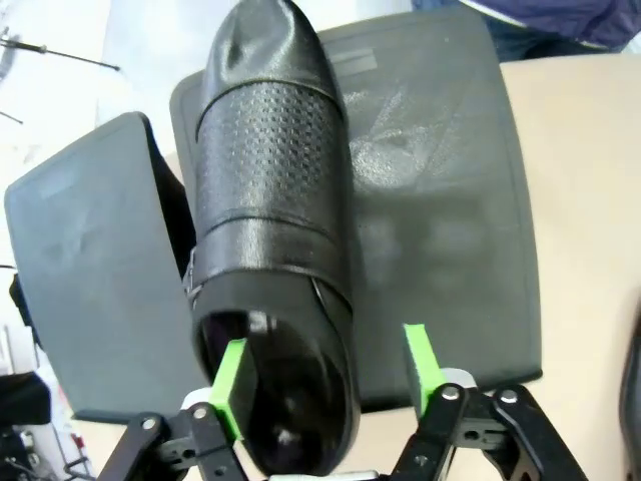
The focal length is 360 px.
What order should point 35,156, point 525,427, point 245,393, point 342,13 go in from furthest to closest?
1. point 35,156
2. point 342,13
3. point 245,393
4. point 525,427

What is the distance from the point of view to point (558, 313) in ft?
0.862

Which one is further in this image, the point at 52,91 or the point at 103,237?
the point at 52,91

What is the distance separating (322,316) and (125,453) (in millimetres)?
80

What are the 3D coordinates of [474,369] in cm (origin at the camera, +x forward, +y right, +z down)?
(21.6, 9.8, 8.0)

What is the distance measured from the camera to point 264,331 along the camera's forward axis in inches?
5.41

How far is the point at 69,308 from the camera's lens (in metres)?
0.264

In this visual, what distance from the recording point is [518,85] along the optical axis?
0.919 feet

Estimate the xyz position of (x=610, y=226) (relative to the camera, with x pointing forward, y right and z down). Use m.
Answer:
(0.254, 0.256, -0.018)

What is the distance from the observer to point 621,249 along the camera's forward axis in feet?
0.822

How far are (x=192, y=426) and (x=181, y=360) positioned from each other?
0.177 metres

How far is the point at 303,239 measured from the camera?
14.1 centimetres

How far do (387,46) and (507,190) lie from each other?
111 millimetres

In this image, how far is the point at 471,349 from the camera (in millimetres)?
215

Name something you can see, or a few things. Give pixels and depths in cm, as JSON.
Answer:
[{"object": "black stand", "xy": [440, 200], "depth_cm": 20.3}]

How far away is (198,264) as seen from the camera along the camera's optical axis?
14.5cm

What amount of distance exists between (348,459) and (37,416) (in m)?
1.562

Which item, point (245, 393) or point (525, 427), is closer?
point (525, 427)
